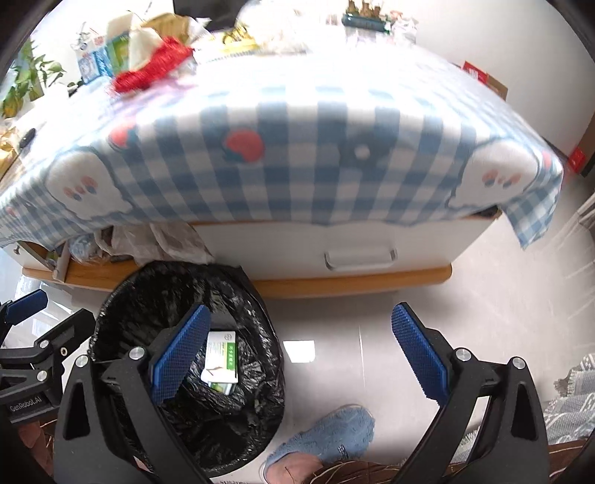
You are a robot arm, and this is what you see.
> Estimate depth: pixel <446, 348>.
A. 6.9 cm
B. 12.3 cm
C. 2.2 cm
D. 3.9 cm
A
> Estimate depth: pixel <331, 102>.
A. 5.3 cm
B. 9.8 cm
B
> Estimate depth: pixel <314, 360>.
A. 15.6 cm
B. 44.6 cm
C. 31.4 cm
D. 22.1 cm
B
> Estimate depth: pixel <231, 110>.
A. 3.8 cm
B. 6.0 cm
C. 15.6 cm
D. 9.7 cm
D
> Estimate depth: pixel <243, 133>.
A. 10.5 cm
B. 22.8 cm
A
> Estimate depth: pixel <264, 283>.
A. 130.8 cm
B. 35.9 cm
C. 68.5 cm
B
